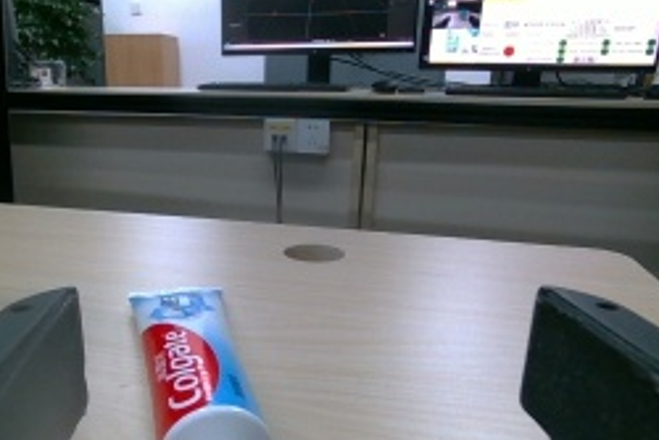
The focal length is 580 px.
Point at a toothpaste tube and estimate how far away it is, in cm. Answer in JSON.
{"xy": [212, 430], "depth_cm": 17.8}
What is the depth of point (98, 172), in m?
1.64
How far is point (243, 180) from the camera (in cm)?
155.2
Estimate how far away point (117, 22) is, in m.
2.87
